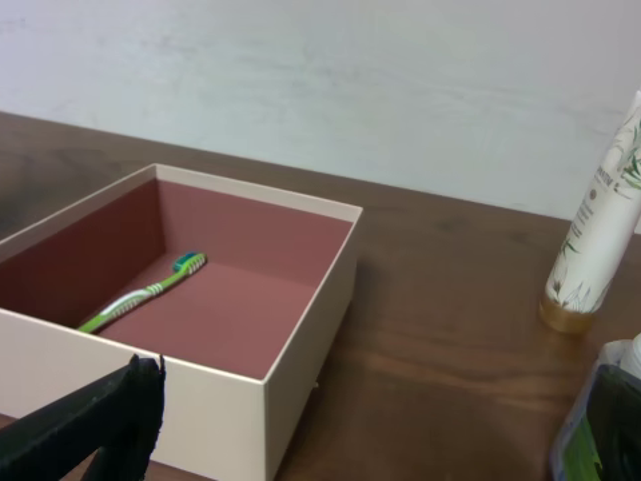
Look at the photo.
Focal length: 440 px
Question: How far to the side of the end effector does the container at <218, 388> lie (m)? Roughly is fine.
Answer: The left-right offset of the container at <218, 388> with respect to the end effector is 0.07m left.

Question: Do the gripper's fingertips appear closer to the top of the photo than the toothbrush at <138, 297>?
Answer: No.

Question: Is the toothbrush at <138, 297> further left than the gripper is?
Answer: Yes.

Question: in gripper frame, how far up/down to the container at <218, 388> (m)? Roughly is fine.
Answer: The TCP, moving up or down in gripper coordinates to center on the container at <218, 388>, needs to go 0.07m down.

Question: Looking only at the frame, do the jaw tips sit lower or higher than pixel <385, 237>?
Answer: The jaw tips are lower in the frame.

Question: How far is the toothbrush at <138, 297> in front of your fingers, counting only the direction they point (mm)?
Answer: The forward offset of the toothbrush at <138, 297> from the gripper's fingertips along the approach axis is 224mm.

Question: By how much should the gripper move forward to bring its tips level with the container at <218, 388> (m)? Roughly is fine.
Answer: Moving straight along its axis, the tool tip reaches the level of the container at <218, 388> after 0.08m.

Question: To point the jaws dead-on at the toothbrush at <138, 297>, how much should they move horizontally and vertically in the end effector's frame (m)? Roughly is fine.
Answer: The sideways and vertical offset from the gripper's axis to the toothbrush at <138, 297> is 0.19m left and 0.12m down.

